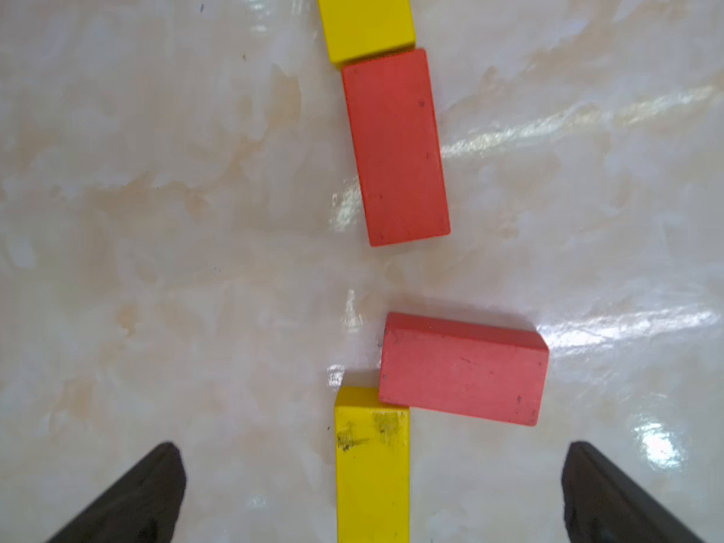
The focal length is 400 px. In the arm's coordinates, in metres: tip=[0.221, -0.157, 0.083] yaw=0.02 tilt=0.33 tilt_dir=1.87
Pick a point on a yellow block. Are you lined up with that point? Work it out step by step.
Yellow block: pixel (373, 426)
Where the gripper would land: (392, 351)
Offset right in the image ≈ -0.007 m
Offset up in the image ≈ -0.030 m
Image right, in the arm's axes = (cos(yaw), sin(yaw)) = (cos(0.02), sin(0.02)) = (1.000, 0.020)
Image up, in the arm's axes = (-sin(yaw), cos(yaw)) = (-0.020, 1.000)
Move = offset right × image right + offset up × image up = -0.007 × (1.000, 0.020) + (-0.030) × (-0.020, 1.000) = (-0.006, -0.030) m
New position = tip + move = (0.221, -0.157) + (-0.006, -0.030) = (0.215, -0.187) m
Distance to move = √((-0.006)² + (-0.030)²) = 0.031 m
Lined up (within 0.02 m)? 0.031 ≥ 0.02, so no
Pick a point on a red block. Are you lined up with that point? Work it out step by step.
Red block: pixel (469, 369)
Where the gripper would land: (392, 351)
Offset right in the image ≈ 0.029 m
Offset up in the image ≈ -0.006 m
Image right, in the arm's axes = (cos(yaw), sin(yaw)) = (cos(0.02), sin(0.02)) = (1.000, 0.020)
Image up, in the arm's axes = (-sin(yaw), cos(yaw)) = (-0.020, 1.000)
Move = offset right × image right + offset up × image up = 0.029 × (1.000, 0.020) + (-0.006) × (-0.020, 1.000) = (0.029, -0.005) m
New position = tip + move = (0.221, -0.157) + (0.029, -0.005) = (0.250, -0.162) m
Distance to move = √(0.029² + (-0.005)²) = 0.029 m
Lined up (within 0.02 m)? 0.029 ≥ 0.02, so no
